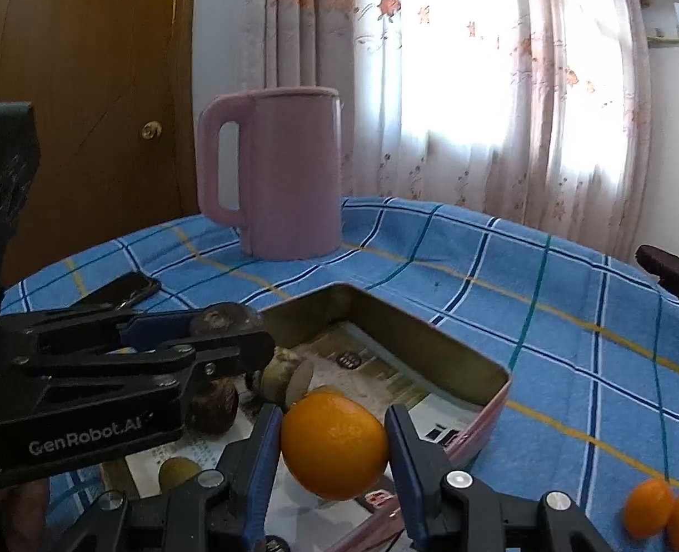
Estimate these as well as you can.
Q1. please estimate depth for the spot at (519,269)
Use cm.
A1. 34.7 centimetres

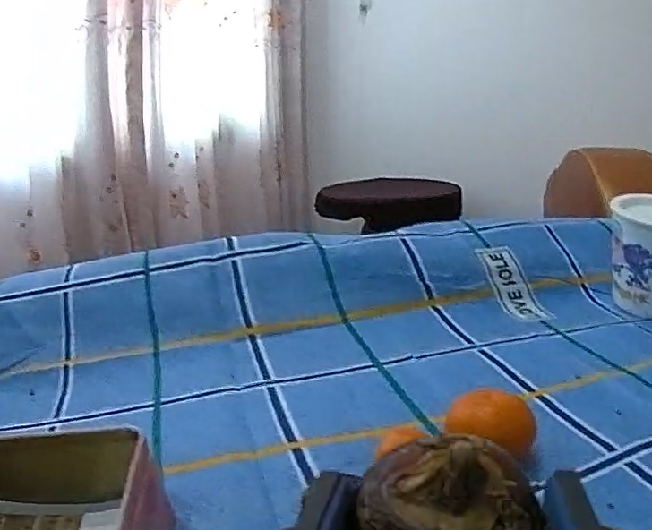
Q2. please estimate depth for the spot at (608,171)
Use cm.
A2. 136.0 centimetres

